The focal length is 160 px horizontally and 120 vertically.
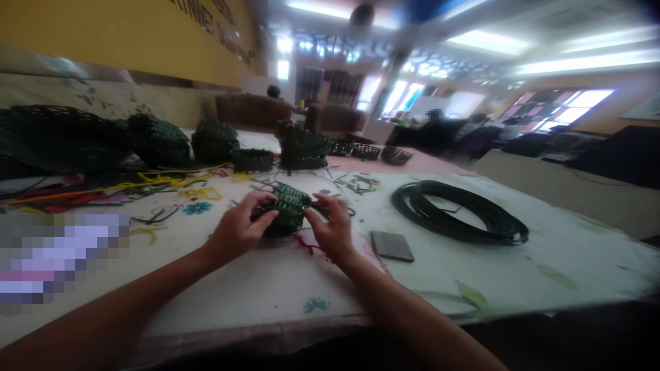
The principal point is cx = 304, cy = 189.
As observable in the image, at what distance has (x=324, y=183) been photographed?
1.977 ft

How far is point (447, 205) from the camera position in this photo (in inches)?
21.90

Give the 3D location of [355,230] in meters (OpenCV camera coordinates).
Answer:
(0.125, 0.135, 0.394)

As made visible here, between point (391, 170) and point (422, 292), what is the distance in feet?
2.262

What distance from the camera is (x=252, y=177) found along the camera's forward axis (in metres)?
0.584

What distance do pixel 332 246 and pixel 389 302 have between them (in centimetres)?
12.6

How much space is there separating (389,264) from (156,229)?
493 millimetres

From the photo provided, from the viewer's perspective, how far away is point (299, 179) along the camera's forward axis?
607 millimetres

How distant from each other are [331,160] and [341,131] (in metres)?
1.141

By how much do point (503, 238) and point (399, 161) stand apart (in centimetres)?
58.4

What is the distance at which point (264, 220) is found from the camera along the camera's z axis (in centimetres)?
23.8

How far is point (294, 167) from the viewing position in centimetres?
65.7

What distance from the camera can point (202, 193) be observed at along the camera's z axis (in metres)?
0.464

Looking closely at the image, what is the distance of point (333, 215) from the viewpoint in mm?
267

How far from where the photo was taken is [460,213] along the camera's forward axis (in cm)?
53.0

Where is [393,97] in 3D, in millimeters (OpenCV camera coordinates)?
(2800, -3829, 5040)

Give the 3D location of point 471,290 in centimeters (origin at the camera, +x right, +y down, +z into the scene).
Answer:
(30.3, 24.5, 28.9)

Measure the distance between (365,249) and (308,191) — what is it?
0.933ft
